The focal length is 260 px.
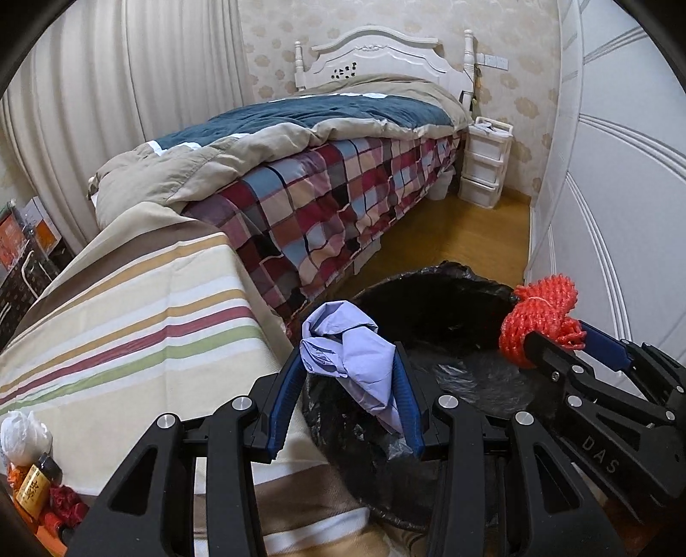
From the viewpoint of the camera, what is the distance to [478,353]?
12.30 inches

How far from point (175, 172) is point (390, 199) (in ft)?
2.320

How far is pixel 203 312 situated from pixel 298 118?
1.855 feet

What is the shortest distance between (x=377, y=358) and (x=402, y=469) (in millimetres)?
194

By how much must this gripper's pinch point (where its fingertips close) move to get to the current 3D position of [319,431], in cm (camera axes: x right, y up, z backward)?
(-1.8, -7.2, -4.4)

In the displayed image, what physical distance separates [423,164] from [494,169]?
2.343 ft

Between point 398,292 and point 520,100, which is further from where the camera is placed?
point 520,100

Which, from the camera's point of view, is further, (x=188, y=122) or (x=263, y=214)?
(x=188, y=122)

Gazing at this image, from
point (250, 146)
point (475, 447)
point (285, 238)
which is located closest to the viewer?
point (475, 447)

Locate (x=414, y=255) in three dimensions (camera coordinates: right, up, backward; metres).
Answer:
(0.332, 0.155, -1.208)

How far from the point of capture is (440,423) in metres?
0.069

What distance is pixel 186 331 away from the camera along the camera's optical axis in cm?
16.6

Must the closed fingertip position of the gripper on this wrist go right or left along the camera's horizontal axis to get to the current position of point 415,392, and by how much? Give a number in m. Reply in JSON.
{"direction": "right", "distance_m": 0.024}

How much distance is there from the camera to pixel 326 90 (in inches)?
63.31

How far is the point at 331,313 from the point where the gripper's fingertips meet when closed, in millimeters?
23

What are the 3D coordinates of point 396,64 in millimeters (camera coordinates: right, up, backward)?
(391, 1671, -1413)

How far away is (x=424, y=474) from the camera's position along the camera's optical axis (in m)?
0.218

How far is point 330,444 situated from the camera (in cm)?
18.0

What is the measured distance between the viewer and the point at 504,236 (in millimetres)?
1298

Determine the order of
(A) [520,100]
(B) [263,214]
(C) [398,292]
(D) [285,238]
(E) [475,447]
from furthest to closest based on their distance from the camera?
(A) [520,100] > (D) [285,238] > (B) [263,214] > (C) [398,292] > (E) [475,447]

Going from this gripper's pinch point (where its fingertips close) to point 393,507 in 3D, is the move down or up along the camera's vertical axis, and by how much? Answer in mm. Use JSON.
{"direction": "down", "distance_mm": 131}

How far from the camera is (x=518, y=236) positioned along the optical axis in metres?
1.299

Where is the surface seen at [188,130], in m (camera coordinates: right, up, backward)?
(-0.687, 0.692, -0.856)

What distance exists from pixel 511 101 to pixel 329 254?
1.765 metres

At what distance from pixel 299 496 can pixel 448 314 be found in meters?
0.281

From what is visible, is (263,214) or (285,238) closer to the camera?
(263,214)

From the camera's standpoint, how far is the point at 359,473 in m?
0.176
